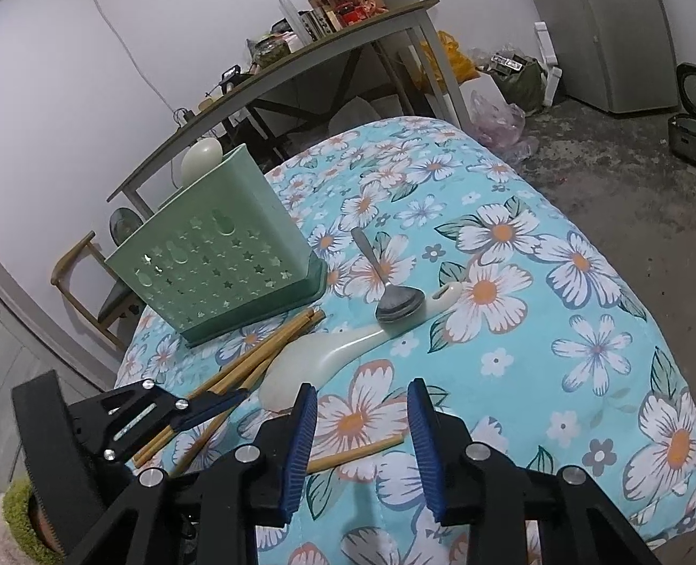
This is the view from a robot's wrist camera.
Given the surface at column 101, row 250 and the green perforated utensil holder @ column 218, row 274, return the one farther from the camera. Tell me briefly.

The surface at column 101, row 250.

How far away from the viewer does the floral tablecloth @ column 603, row 332 sit? (Unit: millimeters) Tell me briefly.

Roughly 143 mm.

Can you estimate how far the metal spoon @ column 395, row 300 is from the white rice paddle @ column 322, row 360? (Unit: millimeters) Tell me briefly.

Roughly 66 mm.

Need depth of the metal spoon @ column 395, row 300 from the camera. (Unit: millimeters) Tell me briefly.

About 229 mm.

What distance separates the surface at column 525, row 110 from the camera? (Unit: millimeters) Tell me briefly.

1470 mm, roughly.

Depth of the surface at column 165, row 358 from the viewer? (Unit: millimeters) Tell me briefly.

Looks like 357 mm.

How far back from the lens is the white rice paddle @ column 322, row 360? (Unit: millimeters) Tell me briefly.

The white rice paddle @ column 322, row 360 sits about 220 mm away.

